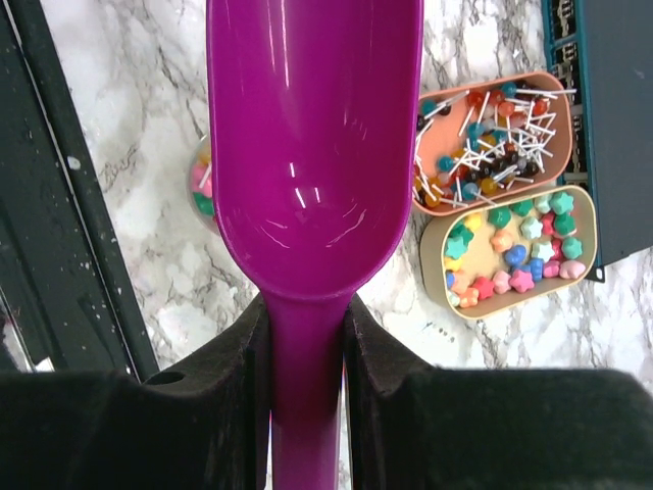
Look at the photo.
Prompt: What's the as-the-crow-flies distance from the jar @ [201, 184] to the spot at pixel [538, 20] in centimeters? Just the number.
Response: 37.6

Prompt: What is the Euclidean distance between the purple scoop @ [311, 134] and the spot at pixel [373, 238] in centimeters? Just the number.
Response: 4.2

Prompt: I want to know how far the jar @ [201, 184] is from the camera. [centimeters] Just the number.
Response: 28.1

Prompt: Now find how far the spot at pixel [174, 284] is from the spot at pixel [566, 64]. [centimeters] Just the number.
Response: 42.5

Prompt: what's the real distance the spot at pixel [145, 83] to the spot at pixel [442, 15]
[centimeters] Just the number.
Response: 26.8

Prompt: between the spot at pixel [566, 64] and the purple scoop @ [311, 134] which is further from camera
Response: spot at pixel [566, 64]

Prompt: What's the camera depth reading for the spot at pixel [145, 83] in centimeters? Just the number.
Response: 29.2

Prompt: what is distance of the spot at pixel [174, 284] to the camera
[centimeters] Just the number.
Response: 31.7

